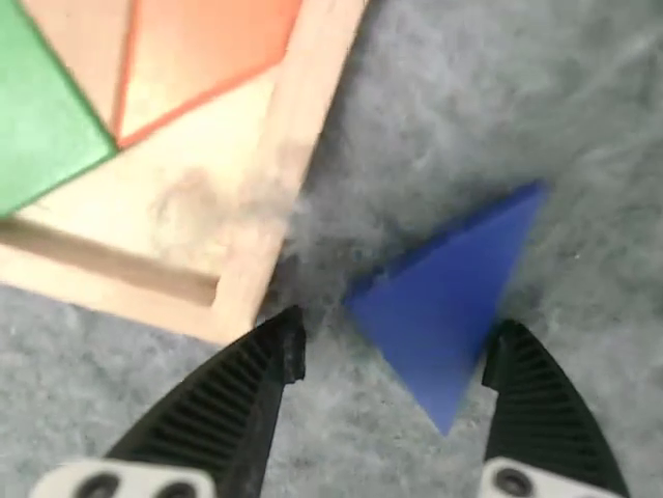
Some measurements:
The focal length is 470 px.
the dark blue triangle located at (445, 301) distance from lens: 4 inches
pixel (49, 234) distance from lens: 4 inches
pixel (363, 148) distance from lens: 4 inches
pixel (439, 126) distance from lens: 4 inches
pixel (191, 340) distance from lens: 5 inches
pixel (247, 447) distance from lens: 3 inches
